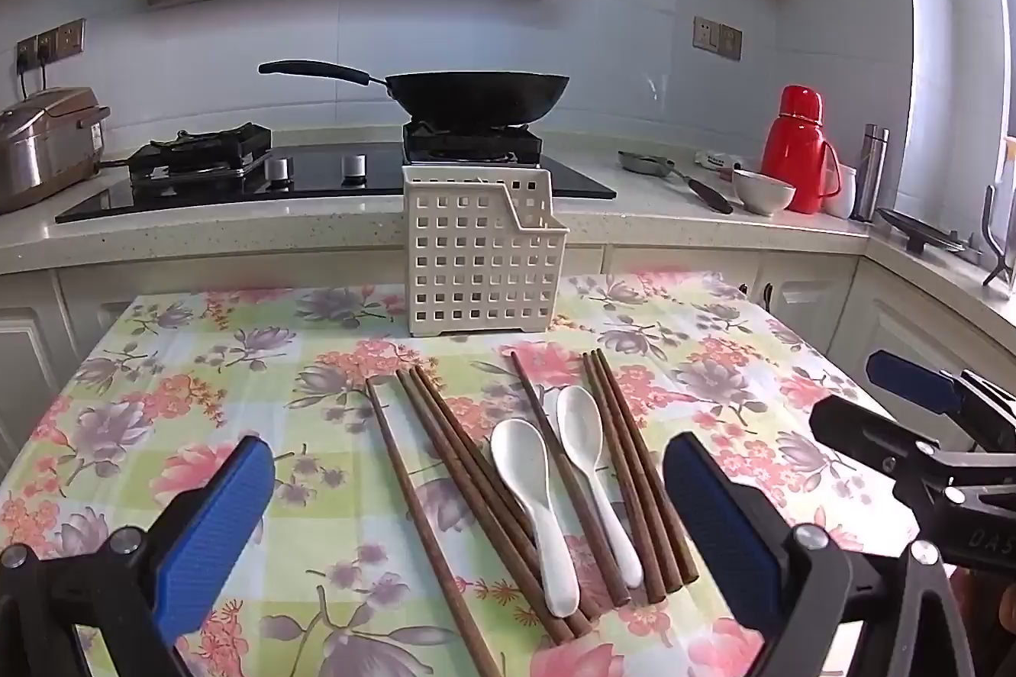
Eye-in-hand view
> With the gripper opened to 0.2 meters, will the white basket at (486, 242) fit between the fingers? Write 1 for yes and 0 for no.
1
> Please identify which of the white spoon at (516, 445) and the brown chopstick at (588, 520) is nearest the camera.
brown chopstick
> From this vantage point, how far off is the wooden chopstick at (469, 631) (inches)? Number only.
7.4
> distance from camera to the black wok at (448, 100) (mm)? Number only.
639
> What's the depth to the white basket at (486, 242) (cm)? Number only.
41.0
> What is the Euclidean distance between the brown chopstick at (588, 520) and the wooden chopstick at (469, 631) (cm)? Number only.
10.1
